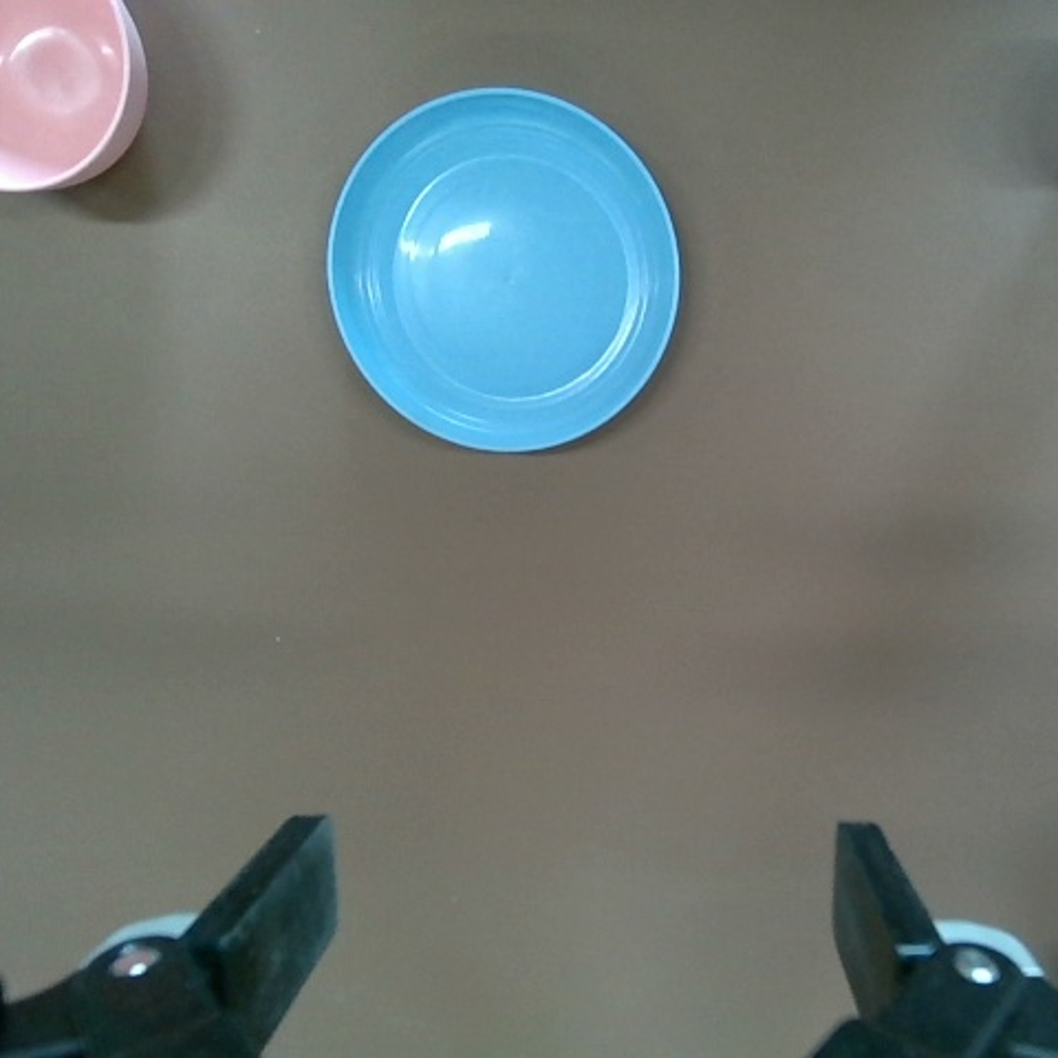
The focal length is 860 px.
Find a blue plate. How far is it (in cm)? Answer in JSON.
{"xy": [503, 243], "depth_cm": 49.7}
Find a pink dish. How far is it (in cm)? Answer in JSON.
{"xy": [42, 78], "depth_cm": 46.7}
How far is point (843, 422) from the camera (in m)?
0.529
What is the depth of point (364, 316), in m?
0.496
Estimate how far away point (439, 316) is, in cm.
50.5
